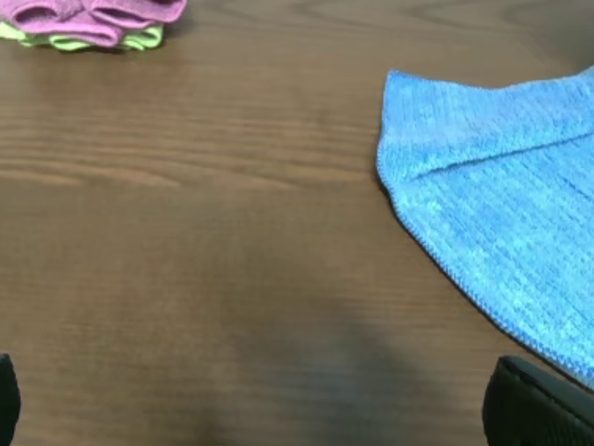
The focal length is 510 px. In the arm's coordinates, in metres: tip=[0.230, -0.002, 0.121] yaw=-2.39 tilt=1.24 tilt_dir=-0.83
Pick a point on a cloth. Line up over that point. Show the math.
Cloth: at (566, 181)
Where the gripper would land: below the image
Offset right in the image ≈ 0.212 m
Offset up in the image ≈ 0.199 m
Image right, in the arm's axes = (cos(yaw), sin(yaw)) = (cos(-2.39), sin(-2.39)) = (-0.731, -0.683)
Image up, in the arm's axes = (-sin(yaw), cos(yaw)) = (0.683, -0.731)
Move = offset right × image right + offset up × image up = 0.212 × (-0.731, -0.683) + 0.199 × (0.683, -0.731) = (-0.019, -0.290) m
New position = tip + move = (0.230, -0.002) + (-0.019, -0.290) = (0.211, -0.292) m
Length of the move = √((-0.019)² + (-0.290)²) = 0.291 m
Lined up before moving (within 0.02 m)? 0.291 ≥ 0.02, so no
